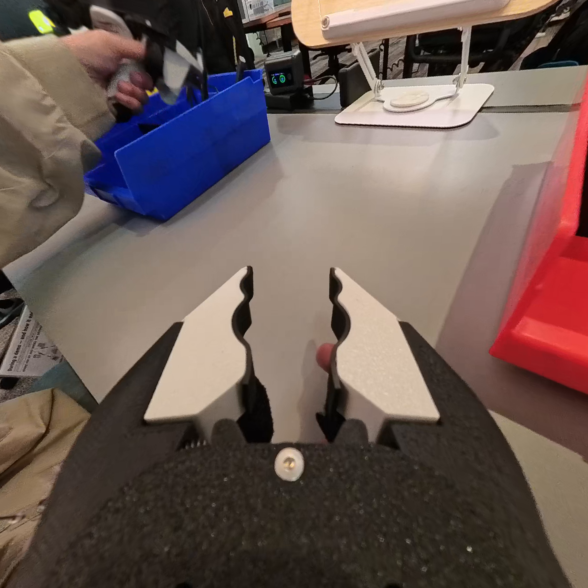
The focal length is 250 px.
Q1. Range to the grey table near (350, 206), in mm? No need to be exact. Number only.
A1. 297

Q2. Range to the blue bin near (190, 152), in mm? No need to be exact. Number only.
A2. 352

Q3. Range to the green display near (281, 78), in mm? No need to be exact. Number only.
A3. 533

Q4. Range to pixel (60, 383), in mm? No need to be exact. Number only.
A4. 301

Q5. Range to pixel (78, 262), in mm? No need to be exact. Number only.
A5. 348

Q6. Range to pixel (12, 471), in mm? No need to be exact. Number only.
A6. 218

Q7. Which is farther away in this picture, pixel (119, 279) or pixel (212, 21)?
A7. pixel (212, 21)

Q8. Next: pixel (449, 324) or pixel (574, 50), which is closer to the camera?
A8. pixel (449, 324)

